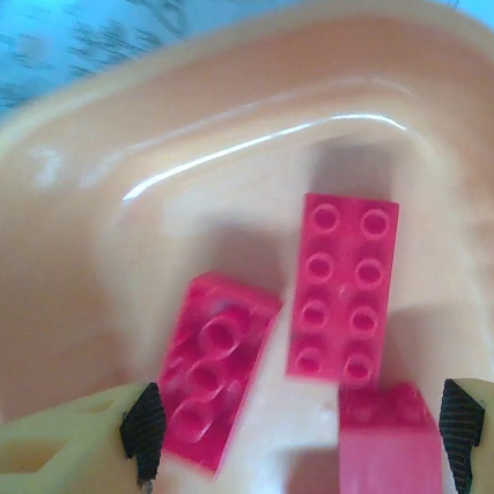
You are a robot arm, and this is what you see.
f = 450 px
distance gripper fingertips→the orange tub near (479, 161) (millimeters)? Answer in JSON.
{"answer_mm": 103}
